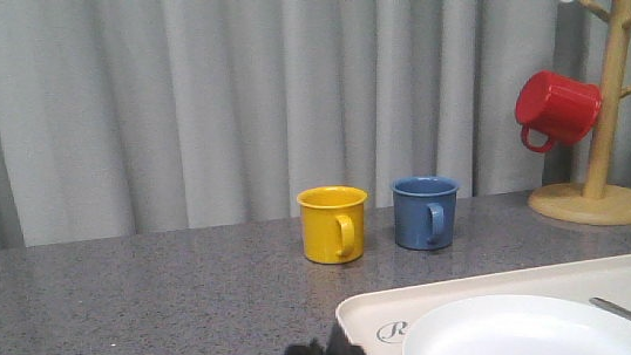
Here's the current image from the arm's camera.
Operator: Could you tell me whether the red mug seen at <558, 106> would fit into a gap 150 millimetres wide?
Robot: Yes
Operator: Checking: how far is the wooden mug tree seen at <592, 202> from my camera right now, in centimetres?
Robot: Looks like 76 centimetres.
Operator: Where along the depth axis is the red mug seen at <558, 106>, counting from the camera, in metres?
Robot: I'd estimate 0.68 metres.
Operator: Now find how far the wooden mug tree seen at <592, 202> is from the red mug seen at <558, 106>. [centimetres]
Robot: Looks like 15 centimetres.
